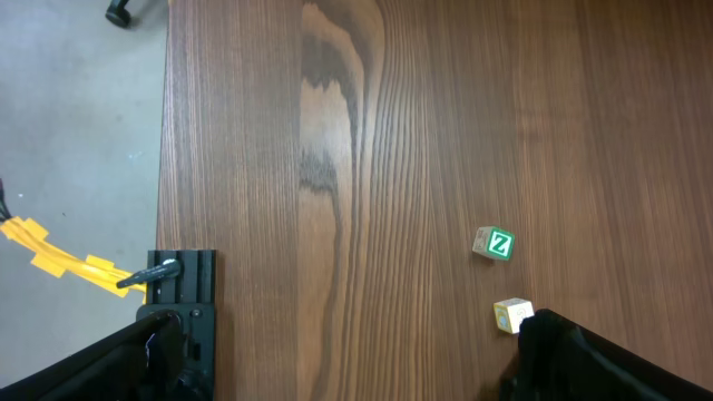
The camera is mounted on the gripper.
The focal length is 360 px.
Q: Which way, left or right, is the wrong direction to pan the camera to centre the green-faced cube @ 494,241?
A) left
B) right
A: A
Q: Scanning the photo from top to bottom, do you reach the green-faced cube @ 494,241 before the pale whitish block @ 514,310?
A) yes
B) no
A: A
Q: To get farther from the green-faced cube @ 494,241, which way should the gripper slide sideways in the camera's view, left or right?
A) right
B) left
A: B
